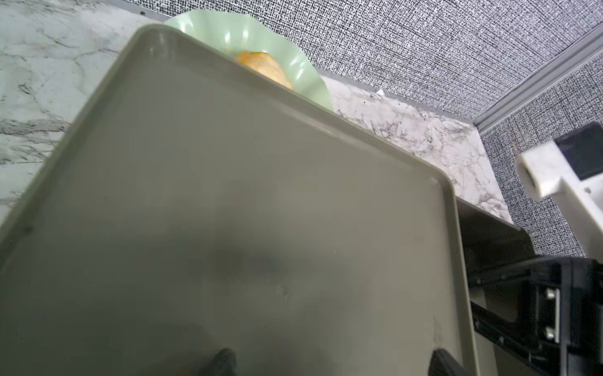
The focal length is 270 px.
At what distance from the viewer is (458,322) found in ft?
0.463

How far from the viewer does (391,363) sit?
11.6cm

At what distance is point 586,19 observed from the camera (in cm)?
52.1

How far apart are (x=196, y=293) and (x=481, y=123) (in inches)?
34.80

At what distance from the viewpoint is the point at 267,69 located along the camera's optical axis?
33.1 cm

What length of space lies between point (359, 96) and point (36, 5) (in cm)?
44.8

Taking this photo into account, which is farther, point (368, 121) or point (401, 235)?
point (368, 121)

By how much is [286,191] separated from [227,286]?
0.159 feet

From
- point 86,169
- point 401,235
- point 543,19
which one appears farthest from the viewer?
point 543,19

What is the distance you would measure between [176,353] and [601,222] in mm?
218

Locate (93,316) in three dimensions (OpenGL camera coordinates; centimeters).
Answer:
(-6.1, -3.6, -8.5)

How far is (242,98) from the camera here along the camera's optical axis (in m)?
0.143

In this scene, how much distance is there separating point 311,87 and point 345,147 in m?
0.274

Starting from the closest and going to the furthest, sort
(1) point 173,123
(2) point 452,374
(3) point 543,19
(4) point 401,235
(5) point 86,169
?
(2) point 452,374 → (5) point 86,169 → (1) point 173,123 → (4) point 401,235 → (3) point 543,19

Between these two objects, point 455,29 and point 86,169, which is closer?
point 86,169

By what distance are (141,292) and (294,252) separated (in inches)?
2.22

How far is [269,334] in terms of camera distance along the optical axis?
10.2 centimetres

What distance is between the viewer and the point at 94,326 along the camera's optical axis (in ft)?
0.275

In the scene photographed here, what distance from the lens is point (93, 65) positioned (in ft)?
1.105

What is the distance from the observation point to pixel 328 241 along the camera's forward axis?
0.129 m

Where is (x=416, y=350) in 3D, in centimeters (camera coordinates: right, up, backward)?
(5.6, -7.4, -12.4)

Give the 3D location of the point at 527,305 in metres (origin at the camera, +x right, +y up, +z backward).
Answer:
(0.130, -0.063, -0.143)
